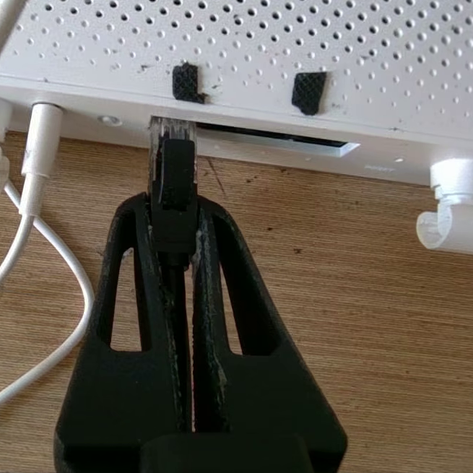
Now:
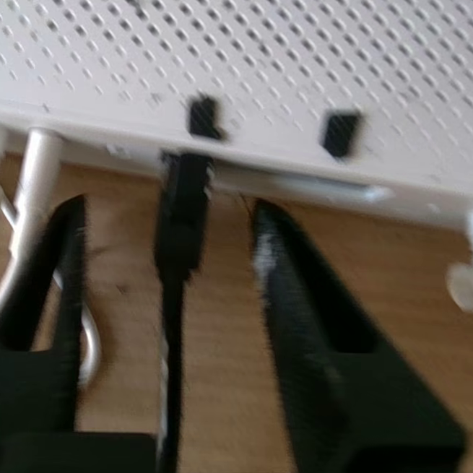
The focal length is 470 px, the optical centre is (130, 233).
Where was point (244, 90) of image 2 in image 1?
[222, 58]
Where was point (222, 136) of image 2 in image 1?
[205, 100]
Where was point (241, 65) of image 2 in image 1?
[218, 35]
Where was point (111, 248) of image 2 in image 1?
[109, 213]
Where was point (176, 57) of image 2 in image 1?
[160, 31]
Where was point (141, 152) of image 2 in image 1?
[133, 120]
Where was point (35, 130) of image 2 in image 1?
[36, 102]
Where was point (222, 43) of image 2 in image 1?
[200, 17]
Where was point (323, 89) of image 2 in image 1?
[292, 54]
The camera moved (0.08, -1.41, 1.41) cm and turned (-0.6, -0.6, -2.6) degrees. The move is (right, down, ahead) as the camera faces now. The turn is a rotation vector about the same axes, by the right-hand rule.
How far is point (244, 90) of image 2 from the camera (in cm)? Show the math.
In image 1: (222, 58)
Lens distortion: small
Without the rotation = (222, 58) rotated by (0.6, 0.6, 2.6) degrees = (236, 56)
Parallax in y = 56 - 90 = -34 px
Pixels from centre = 56 - 233 = -177 px
Depth = (focal length · move down - pixels from centre · move ahead) / parallax = (470 · (-1.41) - (-177) · 1.41) / (-34) = (-662.7 - (-249.57)) / (-34) = -413.13 / (-34) = 12.2 cm
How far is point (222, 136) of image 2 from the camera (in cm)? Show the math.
In image 1: (205, 100)
Lens distortion: small
Without the rotation = (205, 100) rotated by (0.6, 0.6, 2.6) degrees = (216, 98)
Parallax in y = 98 - 136 = -38 px
Pixels from centre = 98 - 233 = -135 px
Depth = (focal length · move down - pixels from centre · move ahead) / parallax = (470 · (-1.41) - (-135) · 1.41) / (-38) = (-662.7 - (-190.35)) / (-38) = -472.35 / (-38) = 12.4 cm
